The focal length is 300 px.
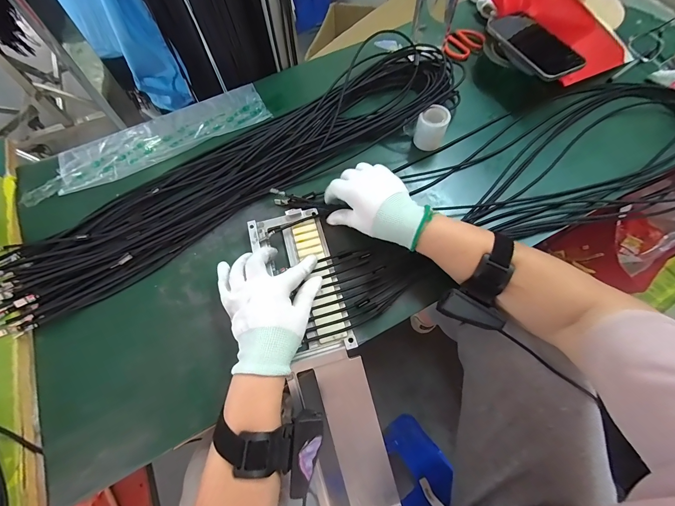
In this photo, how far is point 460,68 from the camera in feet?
1.611

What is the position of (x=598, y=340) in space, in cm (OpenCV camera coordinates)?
(23.6, 8.0, 27.4)

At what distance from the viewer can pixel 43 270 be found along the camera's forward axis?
390mm

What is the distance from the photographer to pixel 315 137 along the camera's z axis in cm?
48.4

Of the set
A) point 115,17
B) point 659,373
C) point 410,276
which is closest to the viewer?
point 659,373

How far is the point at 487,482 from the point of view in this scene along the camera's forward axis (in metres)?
0.392

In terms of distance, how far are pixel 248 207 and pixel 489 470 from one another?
19.04 inches

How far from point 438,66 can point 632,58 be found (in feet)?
1.155

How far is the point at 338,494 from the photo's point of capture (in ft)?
1.119

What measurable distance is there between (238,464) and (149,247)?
29.8 cm

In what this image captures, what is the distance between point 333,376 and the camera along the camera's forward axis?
1.128ft

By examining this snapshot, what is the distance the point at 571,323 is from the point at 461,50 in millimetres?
533

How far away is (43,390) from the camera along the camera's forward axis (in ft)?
1.132

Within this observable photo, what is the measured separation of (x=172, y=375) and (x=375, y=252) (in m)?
0.288

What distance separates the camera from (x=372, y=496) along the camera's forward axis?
0.343 m

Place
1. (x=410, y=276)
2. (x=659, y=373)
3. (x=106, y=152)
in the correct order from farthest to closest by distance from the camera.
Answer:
(x=106, y=152), (x=410, y=276), (x=659, y=373)

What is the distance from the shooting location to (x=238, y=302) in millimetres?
341

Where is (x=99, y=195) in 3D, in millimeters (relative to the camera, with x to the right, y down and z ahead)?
(-366, -87, 460)

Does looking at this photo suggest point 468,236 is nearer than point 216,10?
Yes

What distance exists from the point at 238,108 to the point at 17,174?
363mm

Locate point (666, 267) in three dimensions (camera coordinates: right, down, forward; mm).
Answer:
(619, 28, 570)

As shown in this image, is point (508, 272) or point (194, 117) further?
point (194, 117)

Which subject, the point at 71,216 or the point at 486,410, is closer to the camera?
the point at 486,410
